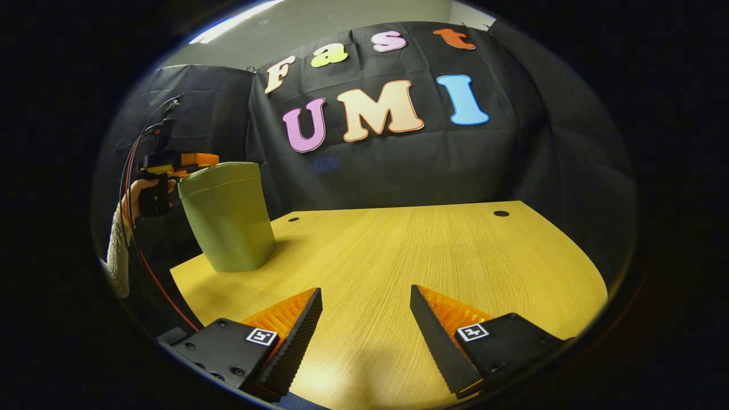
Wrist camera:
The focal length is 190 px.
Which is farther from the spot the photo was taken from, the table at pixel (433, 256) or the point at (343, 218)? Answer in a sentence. Ranking the table at pixel (433, 256) and the point at (343, 218) by depth, the farther comes out as the point at (343, 218).
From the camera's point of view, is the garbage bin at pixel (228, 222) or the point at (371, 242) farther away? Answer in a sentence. For the point at (371, 242) versus the garbage bin at pixel (228, 222), the deeper object is the point at (371, 242).
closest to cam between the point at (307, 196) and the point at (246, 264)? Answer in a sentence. Looking at the point at (307, 196) and the point at (246, 264), the camera sits closer to the point at (246, 264).
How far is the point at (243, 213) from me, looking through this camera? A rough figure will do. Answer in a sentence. The range from the camera to the point at (243, 213) is 37 cm.
